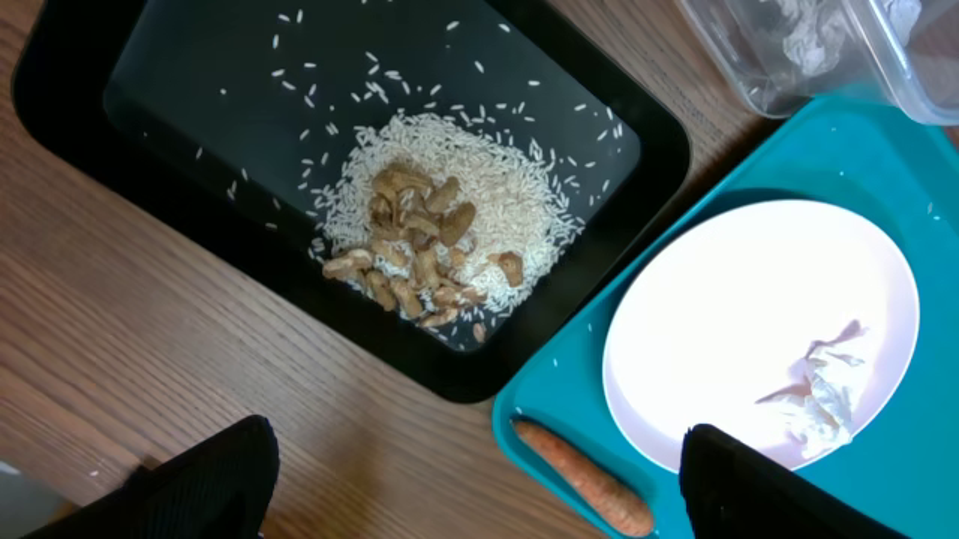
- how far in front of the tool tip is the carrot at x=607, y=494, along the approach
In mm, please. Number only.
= 150
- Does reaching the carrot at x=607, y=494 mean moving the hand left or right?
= right
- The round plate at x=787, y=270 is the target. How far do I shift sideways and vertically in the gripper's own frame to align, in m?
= right 0.182, down 0.054
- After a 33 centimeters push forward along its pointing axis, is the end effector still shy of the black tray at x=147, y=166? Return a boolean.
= false
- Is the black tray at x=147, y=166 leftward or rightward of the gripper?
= left
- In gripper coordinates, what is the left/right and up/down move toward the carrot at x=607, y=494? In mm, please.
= right 83, down 199
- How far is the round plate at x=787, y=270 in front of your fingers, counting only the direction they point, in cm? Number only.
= 18.8
